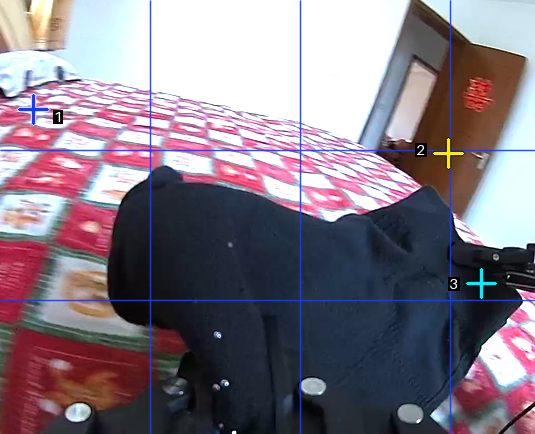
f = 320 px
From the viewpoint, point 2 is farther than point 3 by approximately 94.7 inches.
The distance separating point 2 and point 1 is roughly 120.8 inches.
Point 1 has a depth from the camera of 22.1 inches.
